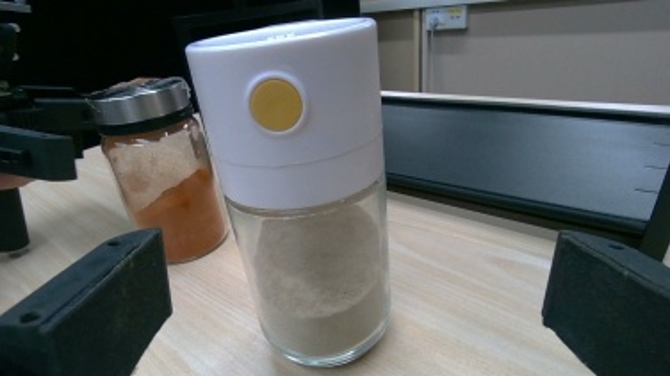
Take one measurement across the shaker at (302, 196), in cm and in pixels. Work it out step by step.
True size ≈ 5.8 cm
Endpoints: (227, 208), (384, 183)
Size in pixels = √((384 - 227)² + (208 - 183)²) = 159 px
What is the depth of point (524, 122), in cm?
41.0
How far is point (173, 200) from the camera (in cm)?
24.7
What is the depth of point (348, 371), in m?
0.169
